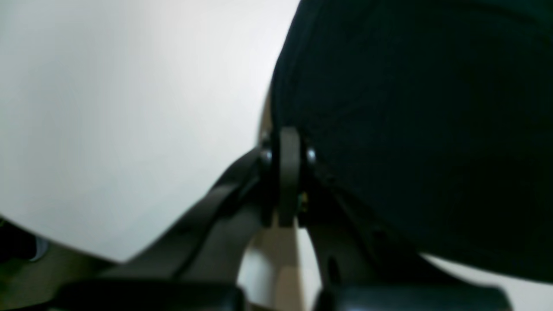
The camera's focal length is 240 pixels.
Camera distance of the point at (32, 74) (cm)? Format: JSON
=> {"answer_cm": 12.4}
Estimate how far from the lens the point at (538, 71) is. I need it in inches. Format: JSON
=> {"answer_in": 5.9}
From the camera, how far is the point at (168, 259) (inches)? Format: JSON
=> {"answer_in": 2.0}
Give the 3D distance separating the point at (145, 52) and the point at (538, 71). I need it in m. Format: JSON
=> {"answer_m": 0.243}
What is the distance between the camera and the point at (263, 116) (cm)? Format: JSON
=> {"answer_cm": 12.8}
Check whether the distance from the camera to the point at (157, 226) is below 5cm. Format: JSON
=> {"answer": false}
